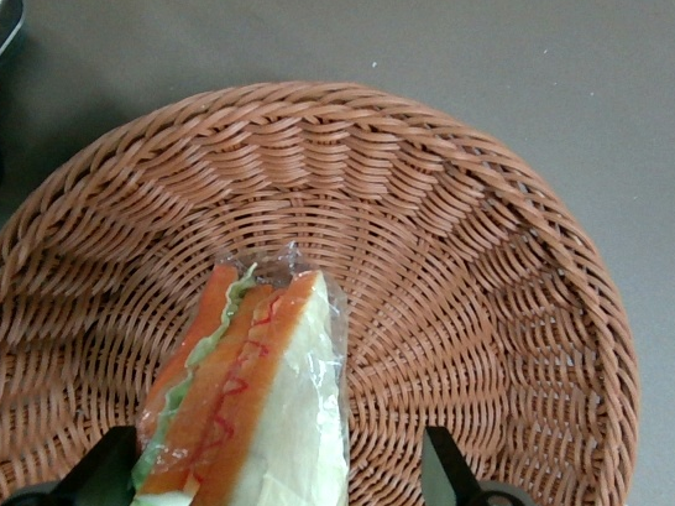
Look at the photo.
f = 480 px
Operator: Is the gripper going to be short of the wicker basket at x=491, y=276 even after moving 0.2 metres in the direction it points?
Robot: nope
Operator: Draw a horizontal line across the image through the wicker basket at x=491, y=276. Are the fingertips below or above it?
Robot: below
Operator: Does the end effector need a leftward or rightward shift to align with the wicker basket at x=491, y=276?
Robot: right
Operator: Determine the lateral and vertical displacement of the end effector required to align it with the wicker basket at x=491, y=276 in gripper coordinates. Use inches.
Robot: 3.7 inches right / 1.7 inches up
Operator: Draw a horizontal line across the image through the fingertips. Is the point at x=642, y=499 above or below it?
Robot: below
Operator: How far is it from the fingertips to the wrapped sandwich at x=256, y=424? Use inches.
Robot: 0.9 inches
